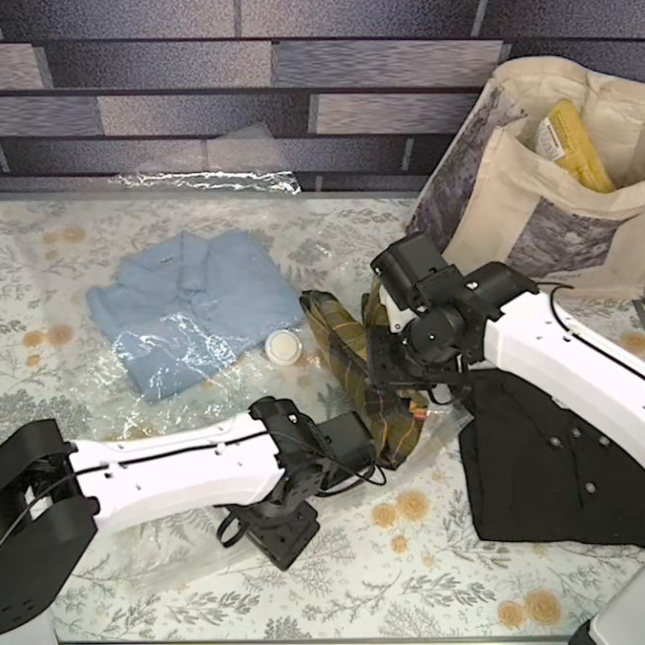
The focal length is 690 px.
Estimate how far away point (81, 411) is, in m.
0.97
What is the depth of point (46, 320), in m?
1.06
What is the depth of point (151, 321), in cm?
102.6
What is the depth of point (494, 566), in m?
0.84
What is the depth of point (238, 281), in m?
1.09
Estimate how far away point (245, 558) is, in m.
0.85
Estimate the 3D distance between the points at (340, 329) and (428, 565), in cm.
30.4
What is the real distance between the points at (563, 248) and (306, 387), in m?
0.41
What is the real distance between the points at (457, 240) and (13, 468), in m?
0.73
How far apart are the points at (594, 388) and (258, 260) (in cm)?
65.0
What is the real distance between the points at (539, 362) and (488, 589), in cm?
41.1
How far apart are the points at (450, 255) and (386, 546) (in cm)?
41.9
